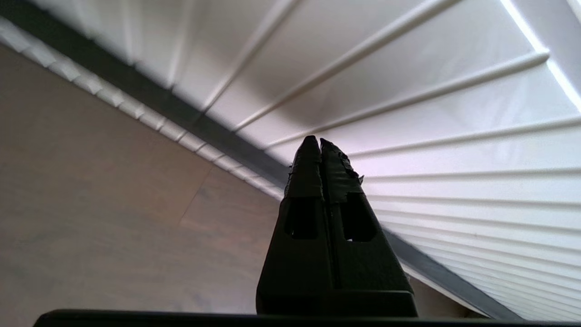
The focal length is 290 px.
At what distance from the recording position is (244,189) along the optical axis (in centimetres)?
43.9

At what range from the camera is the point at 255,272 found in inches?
17.15

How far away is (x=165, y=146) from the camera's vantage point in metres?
0.397

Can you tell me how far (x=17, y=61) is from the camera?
337 millimetres

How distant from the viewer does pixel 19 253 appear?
32.4 centimetres

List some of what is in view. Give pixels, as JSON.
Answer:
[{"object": "dark bar handle", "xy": [181, 117]}]

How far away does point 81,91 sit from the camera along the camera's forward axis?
0.361m
